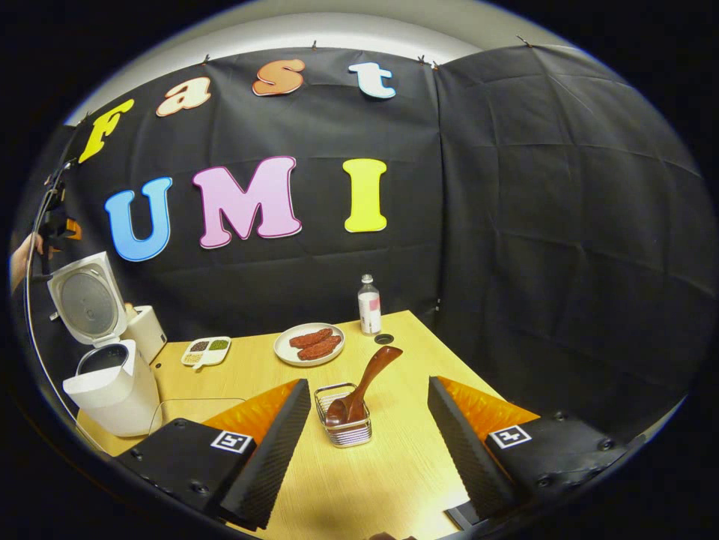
Prompt: What is the distance between the camera and point 204,295?
[A] 70.7 cm
[B] 141.8 cm
[C] 35.3 cm
[D] 284.2 cm
Response: A

Prompt: How far back from the lens is point 318,195?
[A] 77.4 cm
[B] 38.9 cm
[C] 19.5 cm
[D] 154.3 cm
Response: A

Prompt: How far is point 281,221 from me, looking through this camera?
[A] 75.0 cm
[B] 38.6 cm
Response: A

Prompt: whats closer to the camera point 539,247 or point 350,450
[A] point 350,450
[B] point 539,247
Response: A

Prompt: Camera distance of point 395,361?
[A] 52.4 cm
[B] 31.6 cm
Response: A

Prompt: Point 217,298 is less than 40 cm from camera, true?
[A] No
[B] Yes
Response: A

